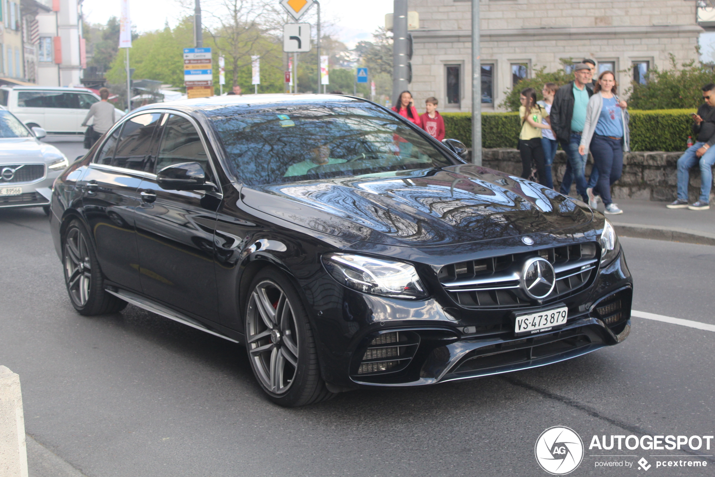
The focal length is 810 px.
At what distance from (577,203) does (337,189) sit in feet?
4.52

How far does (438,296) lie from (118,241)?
2.77m

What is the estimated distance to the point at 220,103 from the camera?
5.36 metres

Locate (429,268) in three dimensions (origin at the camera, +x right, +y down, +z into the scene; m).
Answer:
(0.33, 0.13, 3.67)

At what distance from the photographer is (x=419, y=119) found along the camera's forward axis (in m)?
13.7

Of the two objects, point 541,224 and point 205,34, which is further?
point 205,34

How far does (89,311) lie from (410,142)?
2.77 m

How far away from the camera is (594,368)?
4.65 m

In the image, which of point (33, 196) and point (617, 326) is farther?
point (33, 196)

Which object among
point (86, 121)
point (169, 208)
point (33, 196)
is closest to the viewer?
point (169, 208)

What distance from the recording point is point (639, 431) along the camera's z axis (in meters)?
3.75

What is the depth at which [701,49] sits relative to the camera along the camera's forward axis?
116 feet

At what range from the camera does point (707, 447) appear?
3.55m

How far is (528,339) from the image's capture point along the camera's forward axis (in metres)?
3.88

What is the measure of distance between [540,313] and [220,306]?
178 centimetres

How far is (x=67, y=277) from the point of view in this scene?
648 centimetres

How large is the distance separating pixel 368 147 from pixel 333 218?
1.30 metres

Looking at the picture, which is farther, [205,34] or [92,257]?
[205,34]

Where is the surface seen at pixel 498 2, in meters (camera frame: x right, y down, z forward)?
(4.80, -8.03, 27.77)

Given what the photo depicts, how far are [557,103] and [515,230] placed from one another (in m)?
7.93

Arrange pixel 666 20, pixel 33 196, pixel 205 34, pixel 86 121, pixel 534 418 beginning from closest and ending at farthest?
1. pixel 534 418
2. pixel 33 196
3. pixel 86 121
4. pixel 666 20
5. pixel 205 34

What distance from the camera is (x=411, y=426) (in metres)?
3.89

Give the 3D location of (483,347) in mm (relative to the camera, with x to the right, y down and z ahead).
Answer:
(582, 501, 3758)
